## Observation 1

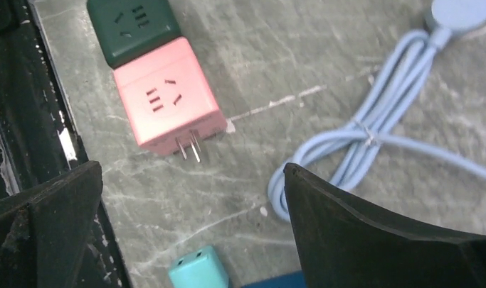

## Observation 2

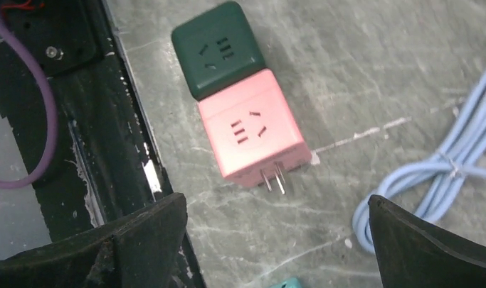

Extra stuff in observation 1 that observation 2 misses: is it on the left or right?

Right.

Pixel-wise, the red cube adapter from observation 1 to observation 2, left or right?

Right.

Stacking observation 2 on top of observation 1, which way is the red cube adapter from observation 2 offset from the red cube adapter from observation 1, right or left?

Right.

